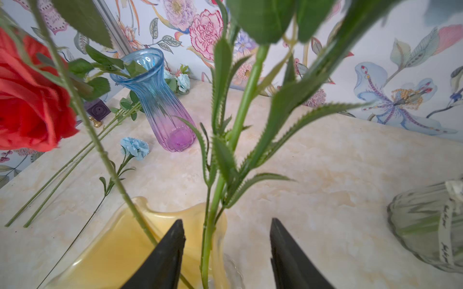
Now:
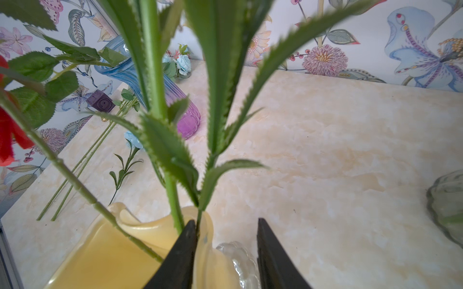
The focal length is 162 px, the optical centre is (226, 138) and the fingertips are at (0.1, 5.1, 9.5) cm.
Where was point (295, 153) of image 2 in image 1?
[282, 170]
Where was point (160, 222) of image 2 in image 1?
[181, 213]
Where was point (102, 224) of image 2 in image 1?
[124, 214]
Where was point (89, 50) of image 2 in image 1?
[118, 61]
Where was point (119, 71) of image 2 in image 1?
[134, 82]
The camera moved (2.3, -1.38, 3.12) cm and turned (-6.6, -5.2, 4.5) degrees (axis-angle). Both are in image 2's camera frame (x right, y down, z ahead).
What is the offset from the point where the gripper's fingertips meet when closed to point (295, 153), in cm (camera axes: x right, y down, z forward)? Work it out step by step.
In image 1: (282, 170)
Lens distortion: small
With the camera's turn undone = (282, 170) rotated by (6.6, 5.2, -4.5) degrees = (300, 147)
Parallax in y = 147 - 153 = -6 px, too small to triangulate
Estimated depth ≈ 32.4 cm
Right of the camera ≈ 13.9 cm
Down from the camera ≈ 2.7 cm
Offset = (right, down, depth) - fingertips = (13.9, 2.7, 32.4) - (0.1, 5.1, 9.5) = (13.8, -2.4, 22.9) cm
Between the fingers? no
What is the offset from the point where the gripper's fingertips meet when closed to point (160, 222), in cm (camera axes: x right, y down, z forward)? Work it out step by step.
In image 1: (181, 213)
Lens distortion: small
With the camera's turn undone = (181, 213) rotated by (6.6, 5.2, -4.5) degrees = (203, 193)
Parallax in x = 203 - 160 = 43 px
Pixels from centre = 203 - 226 = -23 px
Depth = (focal length × move right - pixels from centre × move ahead) / parallax = (162 × 2.3 - (-23) × 3.12) / 43 = (372.6 - (-71.76)) / 43 = 444.36 / 43 = 10.3 cm
Right of the camera ≈ -4.2 cm
Down from the camera ≈ 5.0 cm
Offset = (right, down, depth) - fingertips = (-4.2, 5.0, 10.3) - (0.1, 5.1, 9.5) = (-4.3, -0.1, 0.8) cm
Between the fingers? maybe
